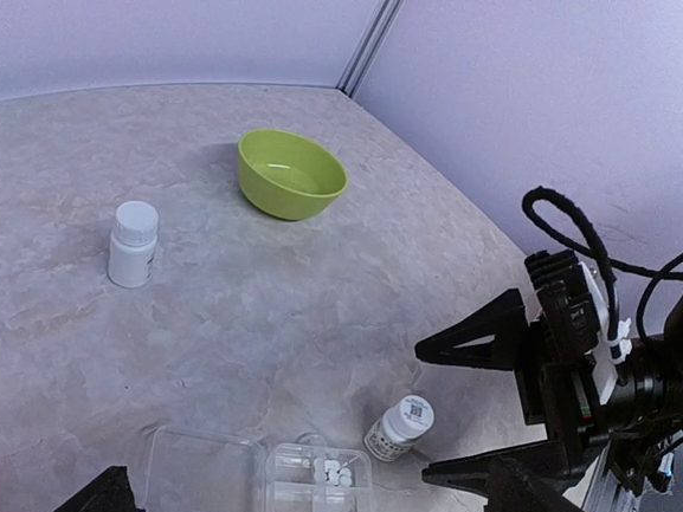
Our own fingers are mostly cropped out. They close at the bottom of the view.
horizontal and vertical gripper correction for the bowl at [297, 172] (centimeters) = left by 0.8; up by 0.2
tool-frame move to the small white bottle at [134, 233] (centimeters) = left by 10.9; up by 0.6; forward by 17.7
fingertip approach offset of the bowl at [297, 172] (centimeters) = 38.8
